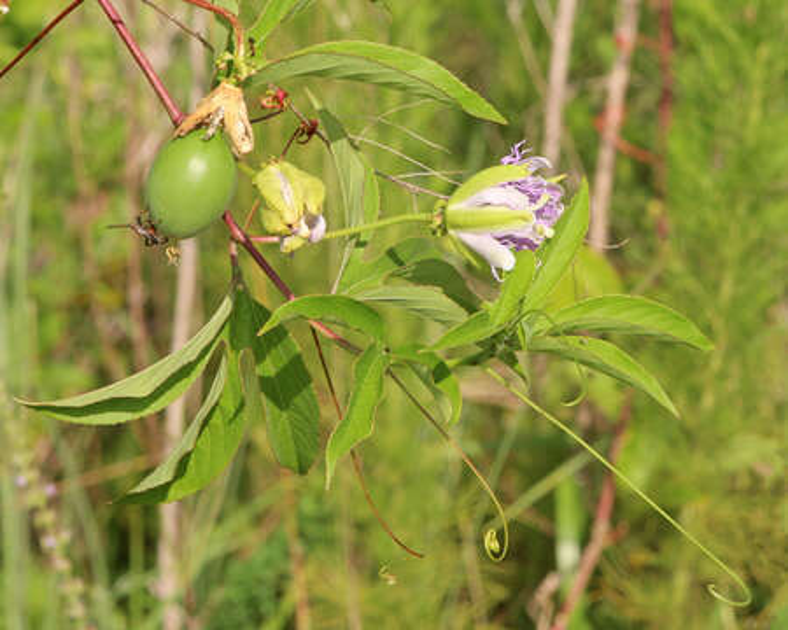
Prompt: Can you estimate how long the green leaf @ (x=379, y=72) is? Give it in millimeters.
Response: Roughly 95mm.

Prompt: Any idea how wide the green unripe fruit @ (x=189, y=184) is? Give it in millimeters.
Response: Roughly 33mm.

